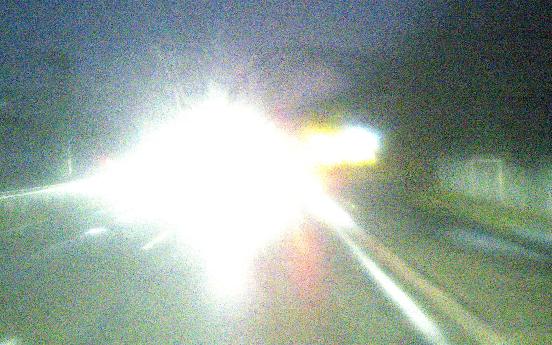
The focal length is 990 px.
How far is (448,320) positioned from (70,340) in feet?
11.2

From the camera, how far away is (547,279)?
10723 mm

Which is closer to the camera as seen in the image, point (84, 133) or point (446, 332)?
point (446, 332)

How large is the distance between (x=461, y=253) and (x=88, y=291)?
5.25 meters

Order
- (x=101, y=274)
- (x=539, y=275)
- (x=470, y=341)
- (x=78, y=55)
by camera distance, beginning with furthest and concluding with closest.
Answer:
(x=78, y=55), (x=101, y=274), (x=539, y=275), (x=470, y=341)

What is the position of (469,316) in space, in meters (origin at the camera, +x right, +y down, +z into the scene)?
(1.76, 1.32, 8.88)

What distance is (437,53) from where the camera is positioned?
3201 centimetres

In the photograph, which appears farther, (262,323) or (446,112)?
(446,112)

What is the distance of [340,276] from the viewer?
12440 mm

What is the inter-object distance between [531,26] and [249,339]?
2706 cm

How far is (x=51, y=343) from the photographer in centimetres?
833

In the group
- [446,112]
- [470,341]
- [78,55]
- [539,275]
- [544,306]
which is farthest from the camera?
[78,55]

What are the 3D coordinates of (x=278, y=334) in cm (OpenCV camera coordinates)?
(4, 139, 836)

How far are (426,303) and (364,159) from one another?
61.3 meters

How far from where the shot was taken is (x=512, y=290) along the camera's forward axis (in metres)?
10.2

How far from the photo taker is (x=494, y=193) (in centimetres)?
2491

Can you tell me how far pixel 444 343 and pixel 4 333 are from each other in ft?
12.6

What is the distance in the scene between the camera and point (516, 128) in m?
32.8

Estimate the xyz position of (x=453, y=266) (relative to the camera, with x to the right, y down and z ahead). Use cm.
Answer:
(225, 122, 1235)

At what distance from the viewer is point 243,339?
833cm

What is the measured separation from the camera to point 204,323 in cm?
919

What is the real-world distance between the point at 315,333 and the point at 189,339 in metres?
1.09

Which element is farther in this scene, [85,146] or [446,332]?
[85,146]
